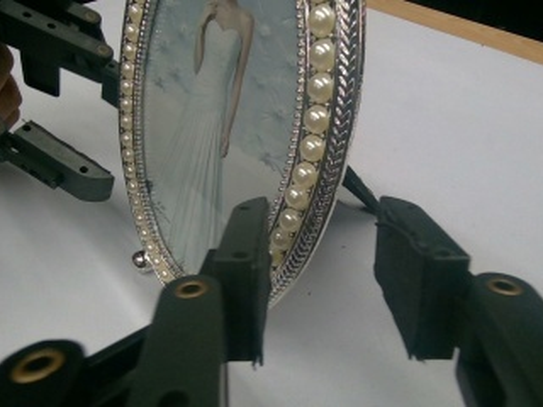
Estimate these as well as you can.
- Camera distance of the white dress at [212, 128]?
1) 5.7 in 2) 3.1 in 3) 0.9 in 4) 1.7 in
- 1)
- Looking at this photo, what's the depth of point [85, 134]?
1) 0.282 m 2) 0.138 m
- 1)
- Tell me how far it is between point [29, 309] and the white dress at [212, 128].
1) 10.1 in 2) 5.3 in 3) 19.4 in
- 2)
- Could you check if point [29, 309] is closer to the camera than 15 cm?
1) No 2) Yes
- 1)
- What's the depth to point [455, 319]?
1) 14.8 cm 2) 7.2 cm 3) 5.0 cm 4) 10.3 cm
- 2)
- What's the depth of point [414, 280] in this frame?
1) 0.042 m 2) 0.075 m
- 2)
